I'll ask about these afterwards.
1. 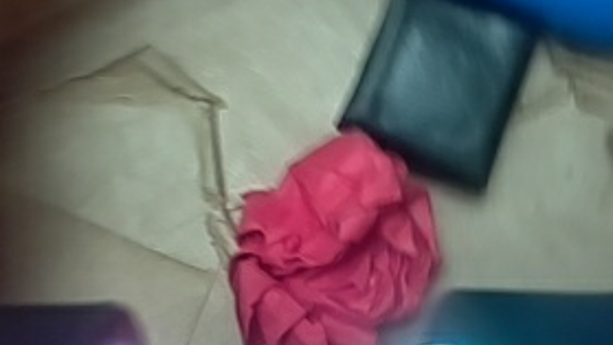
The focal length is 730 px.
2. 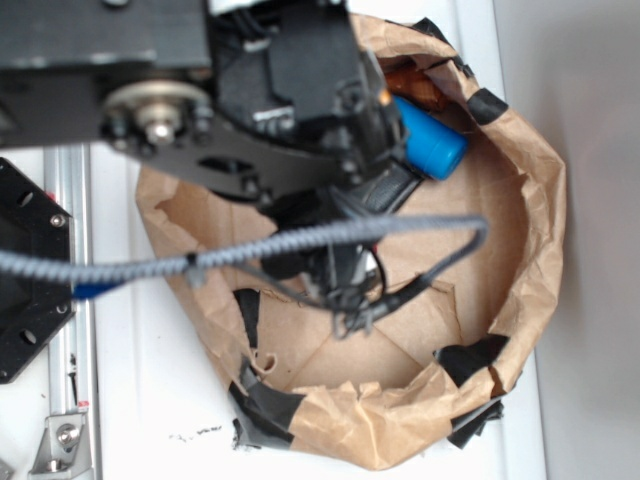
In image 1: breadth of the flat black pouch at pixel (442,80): 3.9 centimetres
